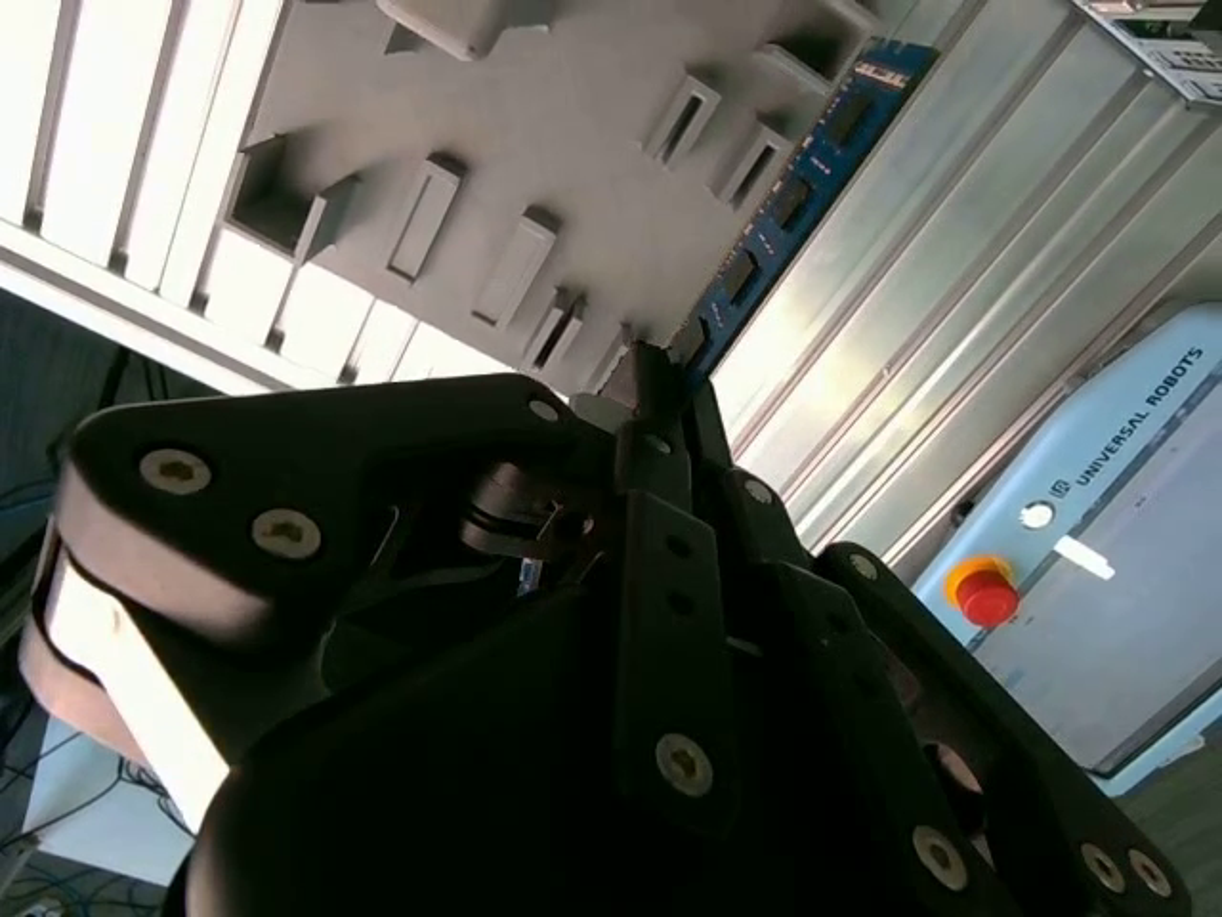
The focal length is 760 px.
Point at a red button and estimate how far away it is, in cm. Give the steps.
Location: (986, 597)
Edge pixels: (968, 577), (1007, 622)
Span in pixels = √((1007 - 968)² + (622 - 577)²) = 60 px
Physical span ≈ 3.0 cm
Depth = focal length × physical span / span in pixels = 760 × 3.0 / 60 = 38.0 cm
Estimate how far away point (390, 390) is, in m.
0.103
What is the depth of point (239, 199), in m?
0.308
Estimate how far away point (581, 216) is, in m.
0.340
